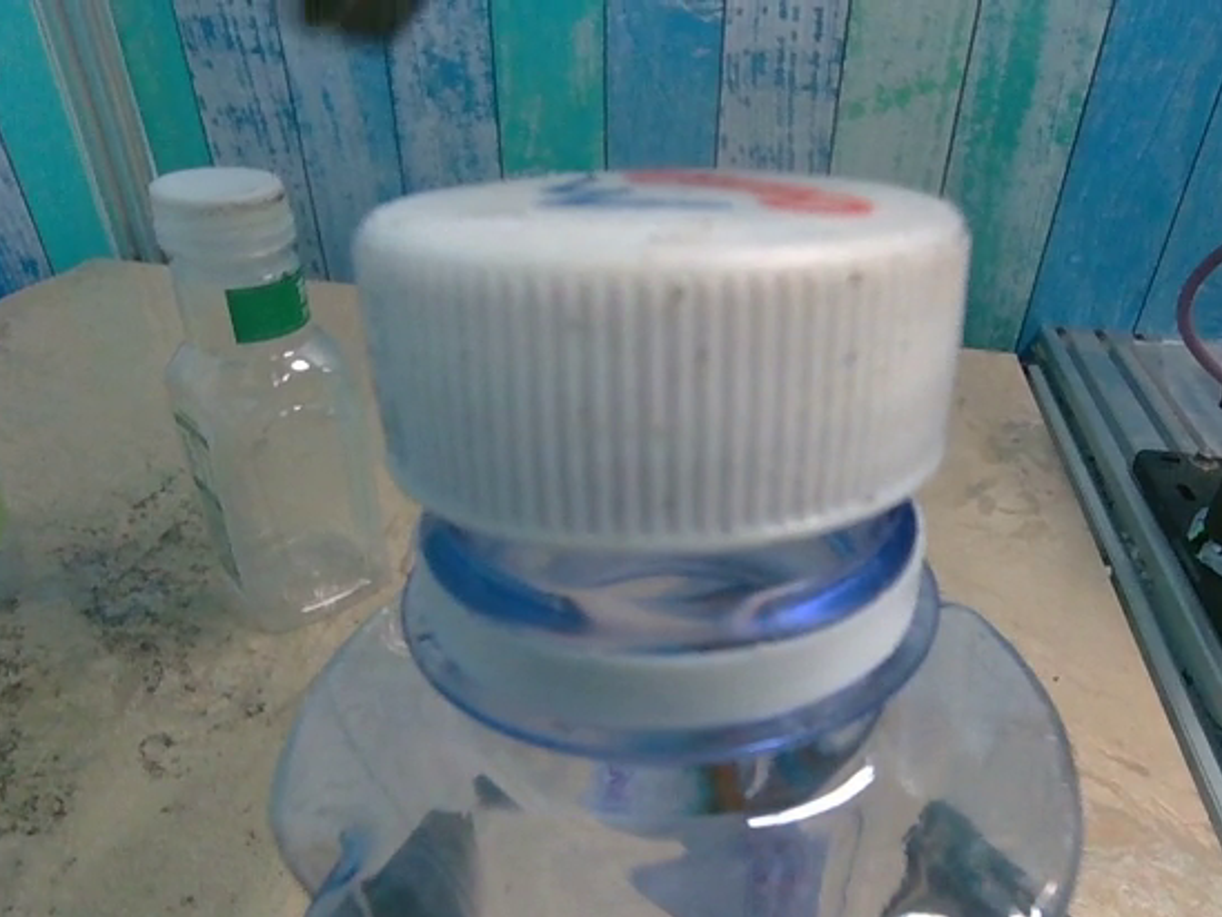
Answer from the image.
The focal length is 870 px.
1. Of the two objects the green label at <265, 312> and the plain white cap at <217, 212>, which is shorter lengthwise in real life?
green label
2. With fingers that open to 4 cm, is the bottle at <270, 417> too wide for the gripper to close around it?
Yes
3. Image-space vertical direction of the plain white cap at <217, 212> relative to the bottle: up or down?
up
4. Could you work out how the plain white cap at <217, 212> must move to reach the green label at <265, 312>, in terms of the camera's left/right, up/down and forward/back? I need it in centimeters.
right by 0.5, down by 2.5 and forward by 2.2
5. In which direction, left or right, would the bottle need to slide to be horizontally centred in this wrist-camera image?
right
